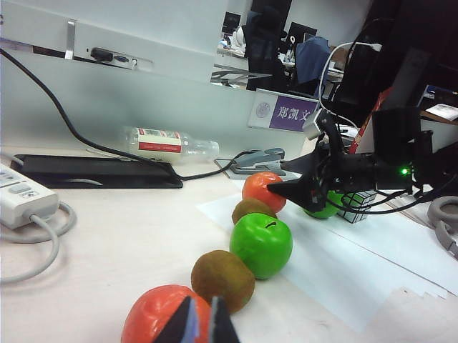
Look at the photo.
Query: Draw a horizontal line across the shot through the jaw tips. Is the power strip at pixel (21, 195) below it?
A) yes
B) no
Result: B)
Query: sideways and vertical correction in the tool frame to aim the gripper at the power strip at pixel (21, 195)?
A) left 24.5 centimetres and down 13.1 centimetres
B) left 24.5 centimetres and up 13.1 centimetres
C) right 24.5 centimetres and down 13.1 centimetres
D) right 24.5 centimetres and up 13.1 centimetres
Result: A)
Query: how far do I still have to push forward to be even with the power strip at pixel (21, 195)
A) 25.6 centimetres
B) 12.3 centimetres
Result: A)
